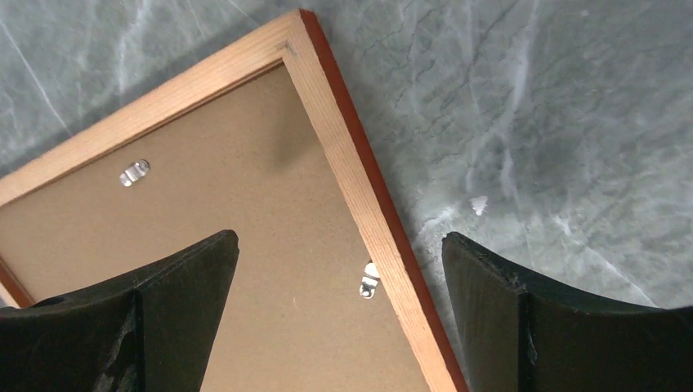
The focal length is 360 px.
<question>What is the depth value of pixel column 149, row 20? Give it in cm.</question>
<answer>Roughly 17.5 cm.</answer>
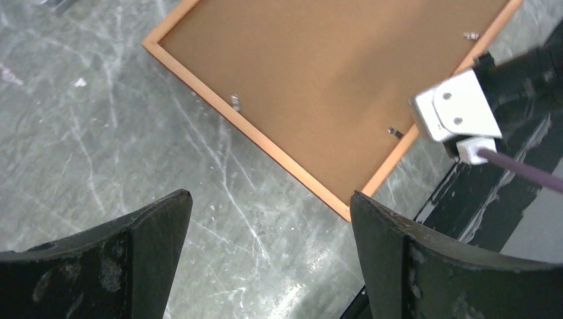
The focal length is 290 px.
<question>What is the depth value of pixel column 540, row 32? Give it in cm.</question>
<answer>Roughly 42.1 cm.</answer>
